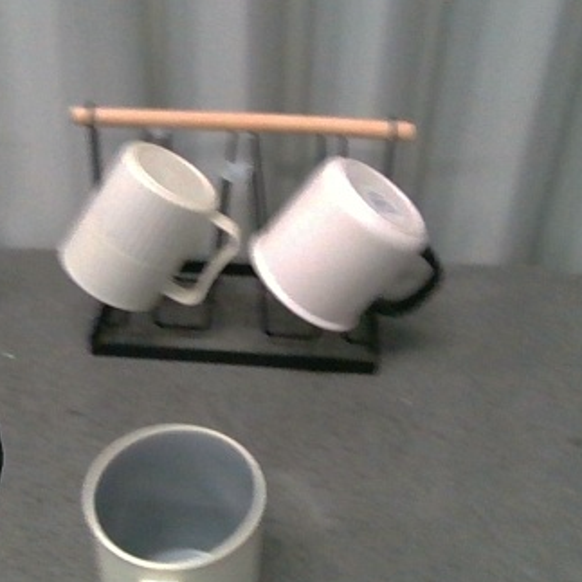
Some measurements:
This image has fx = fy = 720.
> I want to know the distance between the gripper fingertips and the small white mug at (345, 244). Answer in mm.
370 millimetres
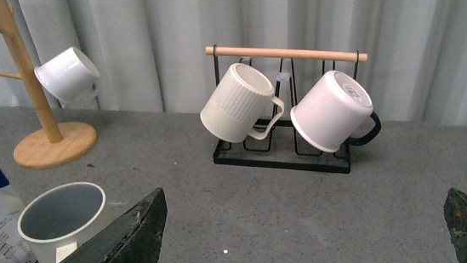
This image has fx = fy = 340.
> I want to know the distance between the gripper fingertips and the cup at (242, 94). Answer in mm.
379 millimetres
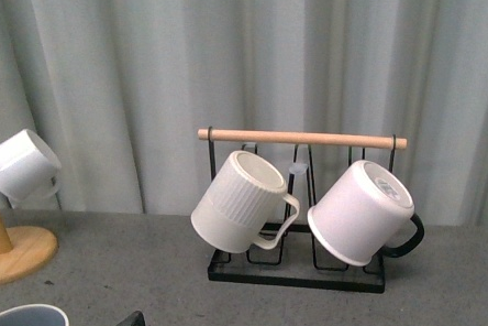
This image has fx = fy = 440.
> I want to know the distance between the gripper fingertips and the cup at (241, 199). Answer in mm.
384 millimetres
